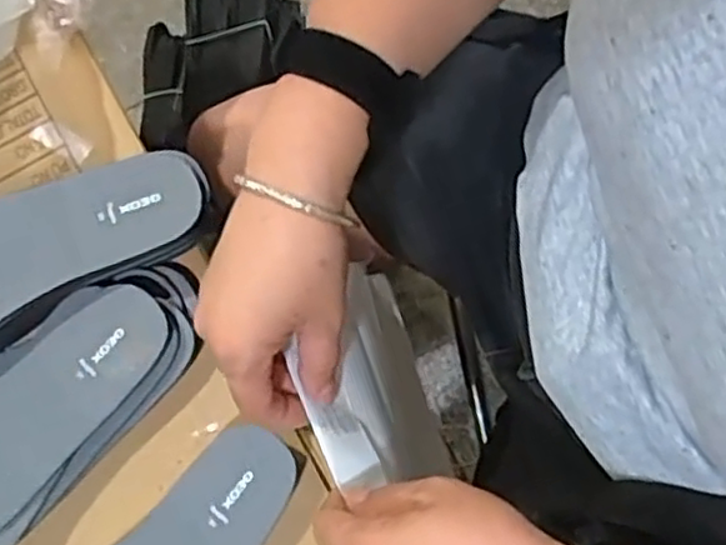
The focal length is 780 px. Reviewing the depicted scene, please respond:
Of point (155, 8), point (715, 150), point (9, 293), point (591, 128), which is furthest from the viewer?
point (155, 8)

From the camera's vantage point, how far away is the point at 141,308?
0.436m

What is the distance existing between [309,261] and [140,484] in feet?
0.642

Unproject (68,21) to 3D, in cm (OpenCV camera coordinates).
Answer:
(-18.7, -15.8, 50.7)

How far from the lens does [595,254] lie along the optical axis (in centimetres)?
36.5

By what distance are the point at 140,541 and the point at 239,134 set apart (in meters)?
0.315

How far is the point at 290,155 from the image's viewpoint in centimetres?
33.6

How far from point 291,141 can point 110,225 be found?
14.9 cm

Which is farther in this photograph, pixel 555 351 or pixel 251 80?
pixel 251 80

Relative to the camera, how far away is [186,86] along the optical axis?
3.128 ft

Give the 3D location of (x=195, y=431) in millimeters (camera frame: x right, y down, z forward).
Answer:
(-97, 92, 445)

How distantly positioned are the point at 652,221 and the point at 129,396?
298 millimetres

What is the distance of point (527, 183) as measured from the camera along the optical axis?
40.4cm

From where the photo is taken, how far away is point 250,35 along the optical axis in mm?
958

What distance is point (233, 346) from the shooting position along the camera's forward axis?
1.140ft

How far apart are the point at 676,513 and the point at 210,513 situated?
9.32 inches

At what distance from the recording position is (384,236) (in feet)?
1.897

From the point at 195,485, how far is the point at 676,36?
12.78 inches

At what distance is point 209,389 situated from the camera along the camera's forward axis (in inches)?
17.65

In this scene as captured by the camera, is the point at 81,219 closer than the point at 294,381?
No

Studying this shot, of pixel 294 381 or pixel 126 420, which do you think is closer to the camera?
pixel 294 381

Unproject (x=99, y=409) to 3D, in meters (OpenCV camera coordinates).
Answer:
(-0.146, 0.076, 0.426)

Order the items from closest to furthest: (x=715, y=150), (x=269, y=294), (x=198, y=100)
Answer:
(x=715, y=150) < (x=269, y=294) < (x=198, y=100)
